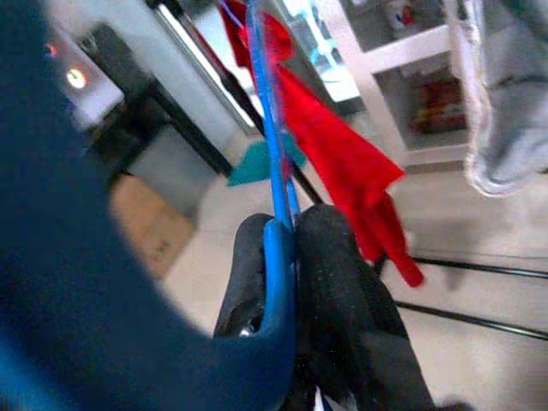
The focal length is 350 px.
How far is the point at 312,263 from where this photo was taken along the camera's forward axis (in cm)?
7.3

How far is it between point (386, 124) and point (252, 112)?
1.670ft

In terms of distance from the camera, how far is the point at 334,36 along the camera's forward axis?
35.48 inches

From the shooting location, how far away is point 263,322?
63mm

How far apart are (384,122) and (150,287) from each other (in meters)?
1.038

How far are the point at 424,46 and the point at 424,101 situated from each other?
16.7cm

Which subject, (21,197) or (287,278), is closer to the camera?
(21,197)

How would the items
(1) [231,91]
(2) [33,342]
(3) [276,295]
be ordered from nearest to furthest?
(2) [33,342]
(3) [276,295]
(1) [231,91]

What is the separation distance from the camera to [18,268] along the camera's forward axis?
1.62 inches

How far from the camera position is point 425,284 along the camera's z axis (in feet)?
3.203

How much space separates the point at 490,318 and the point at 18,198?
1.020m

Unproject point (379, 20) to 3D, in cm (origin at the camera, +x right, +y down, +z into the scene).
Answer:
(28.4, -48.6, 92.8)

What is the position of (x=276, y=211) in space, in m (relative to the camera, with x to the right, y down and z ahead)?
(0.001, 0.003, 0.091)

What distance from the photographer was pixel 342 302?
0.209 ft

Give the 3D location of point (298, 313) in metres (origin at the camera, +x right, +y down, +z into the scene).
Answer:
(0.005, 0.022, 0.067)

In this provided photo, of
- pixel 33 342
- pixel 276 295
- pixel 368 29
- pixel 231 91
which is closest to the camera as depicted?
pixel 33 342

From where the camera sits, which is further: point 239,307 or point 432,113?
point 432,113

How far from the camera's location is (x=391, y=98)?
975 mm

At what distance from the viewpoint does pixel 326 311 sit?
6.4cm

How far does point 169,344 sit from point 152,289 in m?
0.010

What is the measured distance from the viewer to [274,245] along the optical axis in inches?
2.84

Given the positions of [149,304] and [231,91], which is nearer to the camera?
[149,304]
